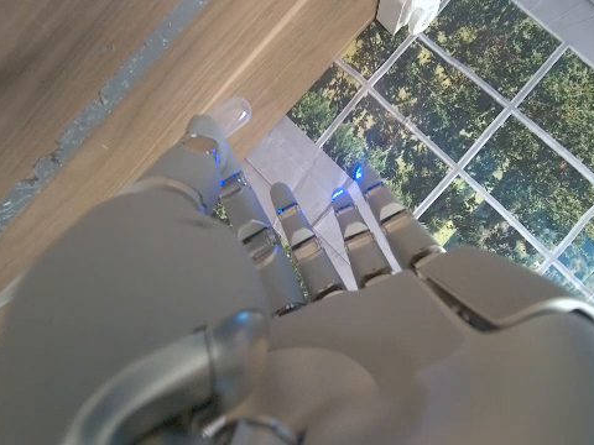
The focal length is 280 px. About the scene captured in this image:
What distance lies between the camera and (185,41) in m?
0.25

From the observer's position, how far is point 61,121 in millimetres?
227

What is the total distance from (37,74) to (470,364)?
0.875 feet

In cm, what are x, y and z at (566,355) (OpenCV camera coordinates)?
(5.0, 2.3, 4.5)

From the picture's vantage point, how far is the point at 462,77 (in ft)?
1.44

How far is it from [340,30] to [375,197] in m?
0.39

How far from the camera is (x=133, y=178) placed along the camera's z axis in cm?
32.8

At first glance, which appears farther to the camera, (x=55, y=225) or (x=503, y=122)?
(x=503, y=122)

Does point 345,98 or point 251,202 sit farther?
point 345,98

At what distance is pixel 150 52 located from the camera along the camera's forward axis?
0.24 m

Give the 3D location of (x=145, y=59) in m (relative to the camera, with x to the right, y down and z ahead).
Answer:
(-0.118, -0.118, 0.237)

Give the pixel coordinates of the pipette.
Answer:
[230, 114]

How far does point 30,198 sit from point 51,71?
0.11 meters

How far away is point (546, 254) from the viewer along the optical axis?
0.40 meters

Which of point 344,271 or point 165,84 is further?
point 344,271

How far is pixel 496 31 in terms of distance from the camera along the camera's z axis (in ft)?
1.43

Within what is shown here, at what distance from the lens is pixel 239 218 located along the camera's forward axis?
125 millimetres

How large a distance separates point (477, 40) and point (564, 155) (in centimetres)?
22.5
